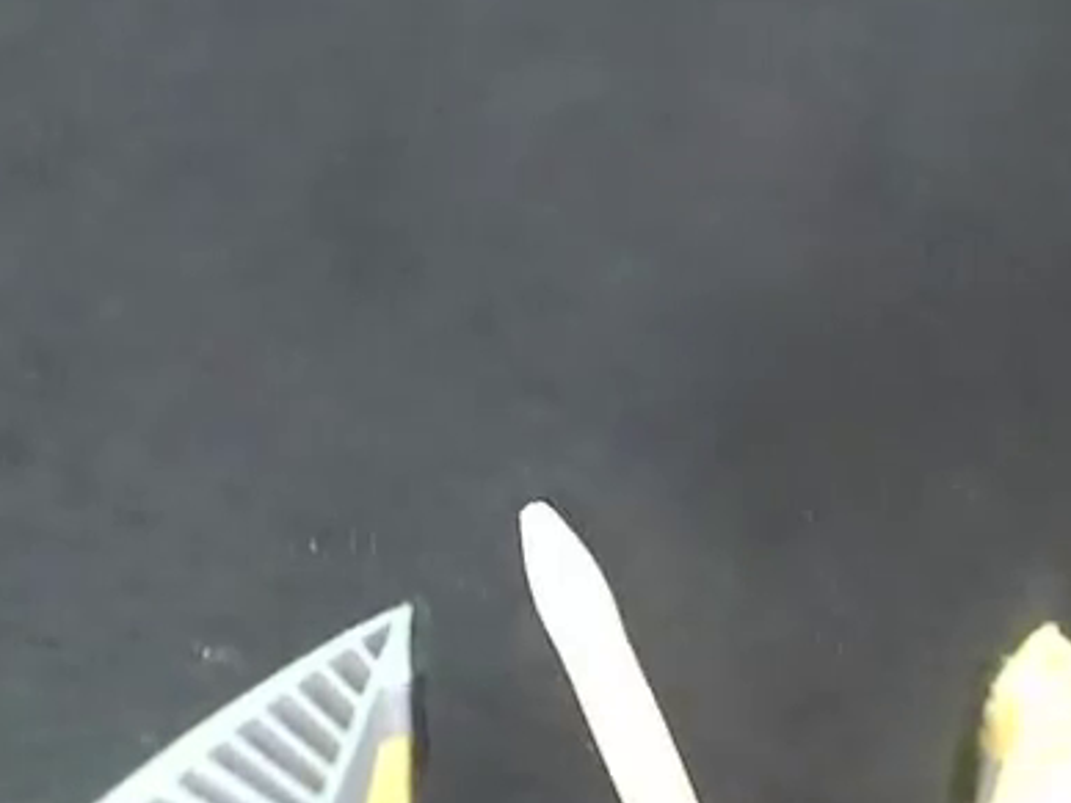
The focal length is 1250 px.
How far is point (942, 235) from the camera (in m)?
0.201
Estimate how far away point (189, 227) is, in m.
0.185
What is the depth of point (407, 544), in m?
0.205
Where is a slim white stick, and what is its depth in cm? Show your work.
Position in the image: (611, 740)
Edges: (615, 790), (682, 763)
Apparent size = sqrt((682 - 615)^2 + (790 - 763)^2) = 72 px
Physical size: about 1.3 cm
Depth = focal length * physical size / apparent size = 1250 * 1.3 / 72 = 22.6 cm
